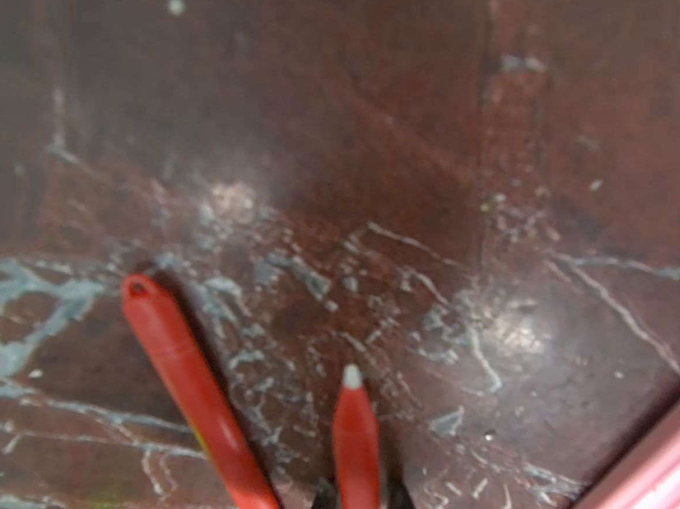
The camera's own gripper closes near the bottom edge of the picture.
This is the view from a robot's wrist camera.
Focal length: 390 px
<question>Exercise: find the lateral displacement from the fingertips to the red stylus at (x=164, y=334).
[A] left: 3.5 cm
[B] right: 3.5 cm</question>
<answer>A</answer>
